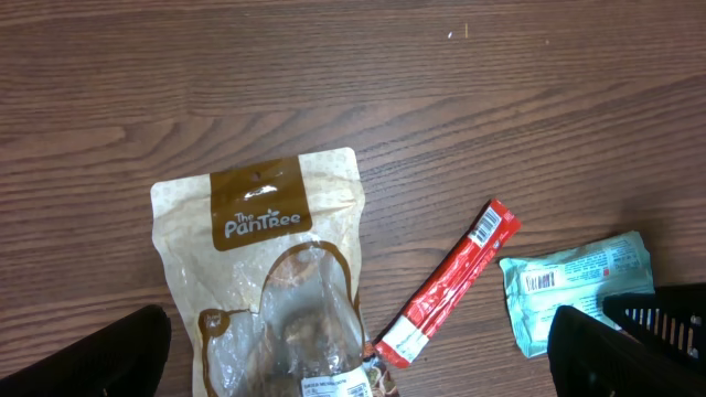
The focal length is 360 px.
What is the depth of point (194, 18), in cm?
28.5
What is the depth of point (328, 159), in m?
0.29
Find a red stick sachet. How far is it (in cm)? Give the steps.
Position in the image: (430, 307)
Edge pixels: (387, 360), (508, 209)
Size in pixels = √((508 - 387)² + (360 - 209)²) = 193 px
Real size ≈ 15.8 cm
Distance from the camera = focal length × real size / size in pixels = 360 × 15.8 / 193 = 29.5 cm
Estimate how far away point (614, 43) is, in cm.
34.3
